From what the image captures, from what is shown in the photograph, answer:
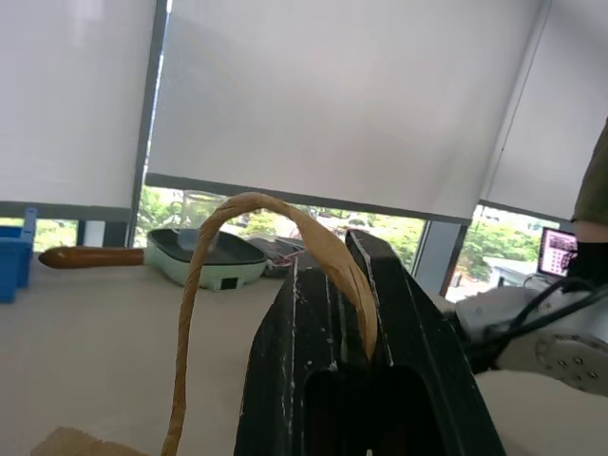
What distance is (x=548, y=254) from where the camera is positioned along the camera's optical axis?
1432mm

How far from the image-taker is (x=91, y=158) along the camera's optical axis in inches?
28.75

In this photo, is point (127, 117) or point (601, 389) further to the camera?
point (127, 117)

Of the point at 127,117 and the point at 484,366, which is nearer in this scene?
the point at 484,366

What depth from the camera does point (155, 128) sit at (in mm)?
810

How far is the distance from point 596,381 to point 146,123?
2.651 feet

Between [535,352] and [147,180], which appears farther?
[147,180]

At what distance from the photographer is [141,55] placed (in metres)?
0.727

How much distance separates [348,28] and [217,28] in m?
0.363

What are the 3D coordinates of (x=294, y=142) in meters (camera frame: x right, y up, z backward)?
(-0.023, 0.227, -1.008)

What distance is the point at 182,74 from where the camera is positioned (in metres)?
0.807

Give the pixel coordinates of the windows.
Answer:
[332,96]

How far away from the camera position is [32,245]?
0.428 meters

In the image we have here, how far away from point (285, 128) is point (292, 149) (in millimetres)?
59

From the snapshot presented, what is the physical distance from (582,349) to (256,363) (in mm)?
280

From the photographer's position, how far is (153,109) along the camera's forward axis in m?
0.788

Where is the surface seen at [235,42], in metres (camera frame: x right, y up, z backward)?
(-0.152, 0.416, -0.844)

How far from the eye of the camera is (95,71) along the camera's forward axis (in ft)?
2.274
